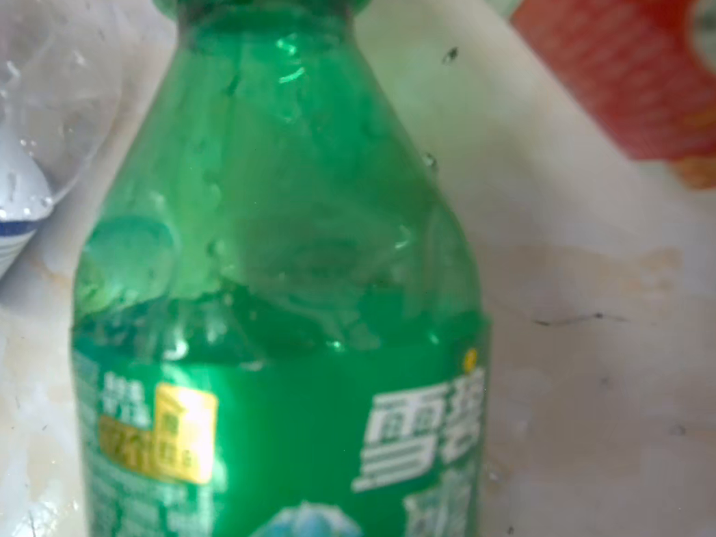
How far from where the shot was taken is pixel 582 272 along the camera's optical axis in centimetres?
9.9

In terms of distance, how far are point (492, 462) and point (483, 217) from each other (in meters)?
0.05

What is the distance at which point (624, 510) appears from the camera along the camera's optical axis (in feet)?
0.34

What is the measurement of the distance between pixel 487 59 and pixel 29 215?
3.87 inches

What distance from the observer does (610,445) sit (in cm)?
10.2

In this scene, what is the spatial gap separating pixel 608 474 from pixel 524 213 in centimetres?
5.4

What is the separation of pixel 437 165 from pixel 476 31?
0.081 ft

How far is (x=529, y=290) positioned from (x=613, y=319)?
1.6 cm

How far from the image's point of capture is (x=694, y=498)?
0.10 metres

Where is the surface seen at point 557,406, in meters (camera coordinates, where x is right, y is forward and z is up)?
(0.041, 0.102, -0.027)

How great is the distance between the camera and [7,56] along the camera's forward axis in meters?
0.07

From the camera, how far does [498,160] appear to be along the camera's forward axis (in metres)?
0.10

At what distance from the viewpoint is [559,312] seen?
0.329ft

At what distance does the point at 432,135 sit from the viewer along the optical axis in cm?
9.9

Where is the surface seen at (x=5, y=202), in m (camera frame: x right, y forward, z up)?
(-0.069, 0.083, 0.012)

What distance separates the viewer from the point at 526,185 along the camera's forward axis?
98mm

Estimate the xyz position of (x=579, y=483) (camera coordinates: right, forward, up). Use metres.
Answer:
(0.046, 0.103, -0.043)
